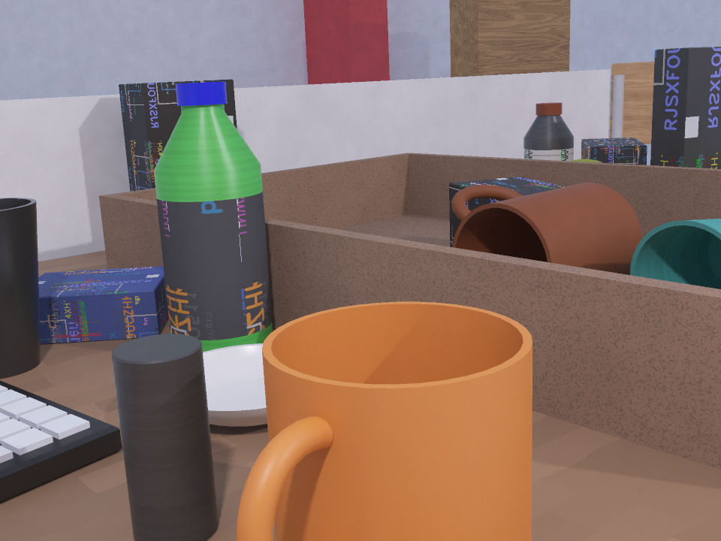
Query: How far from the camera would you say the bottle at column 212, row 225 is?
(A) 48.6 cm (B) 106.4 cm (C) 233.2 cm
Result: (A) 48.6 cm
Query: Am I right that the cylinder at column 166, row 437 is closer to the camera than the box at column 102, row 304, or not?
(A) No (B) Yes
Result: (B) Yes
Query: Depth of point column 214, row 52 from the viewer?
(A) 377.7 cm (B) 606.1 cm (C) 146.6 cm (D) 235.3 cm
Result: (A) 377.7 cm
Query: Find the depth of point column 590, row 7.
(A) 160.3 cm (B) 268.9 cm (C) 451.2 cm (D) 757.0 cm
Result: (C) 451.2 cm
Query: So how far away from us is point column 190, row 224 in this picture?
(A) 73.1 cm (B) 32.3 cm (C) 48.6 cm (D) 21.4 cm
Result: (C) 48.6 cm
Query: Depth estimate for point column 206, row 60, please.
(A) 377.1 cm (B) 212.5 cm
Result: (A) 377.1 cm
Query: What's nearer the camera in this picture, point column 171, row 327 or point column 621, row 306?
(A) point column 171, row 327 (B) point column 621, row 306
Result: (B) point column 621, row 306
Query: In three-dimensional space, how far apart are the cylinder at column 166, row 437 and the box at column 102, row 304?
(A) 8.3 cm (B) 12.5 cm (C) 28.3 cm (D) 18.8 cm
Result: (C) 28.3 cm
